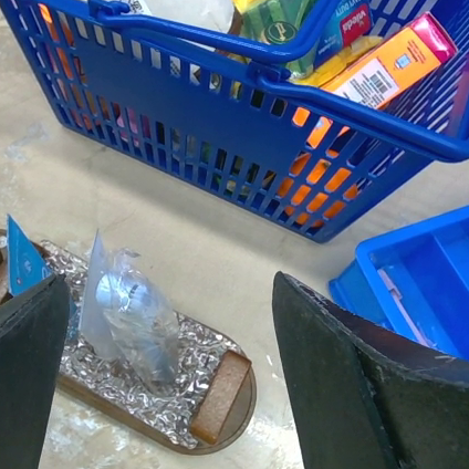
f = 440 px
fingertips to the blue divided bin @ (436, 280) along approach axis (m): 0.135
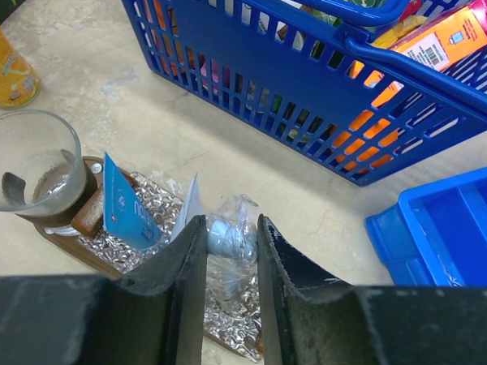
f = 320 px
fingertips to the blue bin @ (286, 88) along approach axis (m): 0.185
